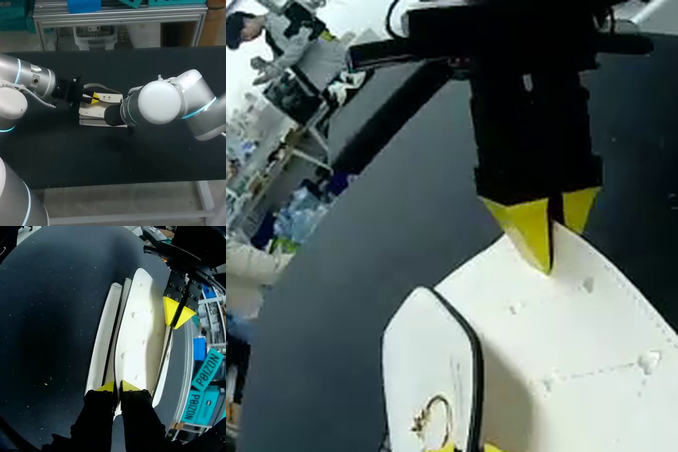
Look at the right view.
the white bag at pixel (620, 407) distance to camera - 11.7 cm
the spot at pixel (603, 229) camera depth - 23.3 cm
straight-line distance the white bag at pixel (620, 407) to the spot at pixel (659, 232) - 11.8 cm
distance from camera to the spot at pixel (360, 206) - 61.8 cm
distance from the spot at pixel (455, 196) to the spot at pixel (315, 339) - 23.4 cm
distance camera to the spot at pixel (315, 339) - 44.1 cm
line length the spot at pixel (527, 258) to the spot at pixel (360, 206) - 46.6 cm
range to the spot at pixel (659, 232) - 20.1 cm
